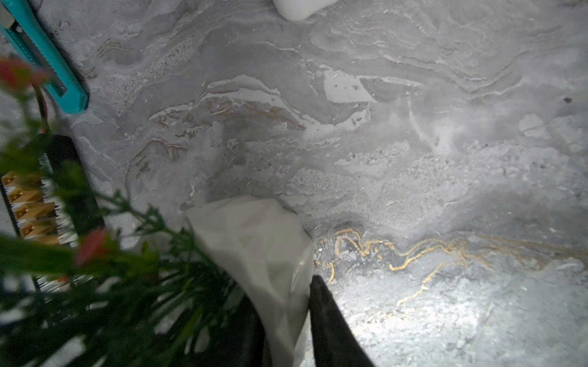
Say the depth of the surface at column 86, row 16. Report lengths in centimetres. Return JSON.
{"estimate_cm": 18.0}
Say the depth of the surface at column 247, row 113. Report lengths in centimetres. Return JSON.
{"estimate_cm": 15.1}
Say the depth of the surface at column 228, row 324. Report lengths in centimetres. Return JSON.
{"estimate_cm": 7.0}
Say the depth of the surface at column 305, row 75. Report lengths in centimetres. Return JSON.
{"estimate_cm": 14.3}
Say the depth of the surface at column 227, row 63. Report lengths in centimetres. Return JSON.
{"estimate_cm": 15.4}
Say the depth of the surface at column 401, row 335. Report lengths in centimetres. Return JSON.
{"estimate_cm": 13.3}
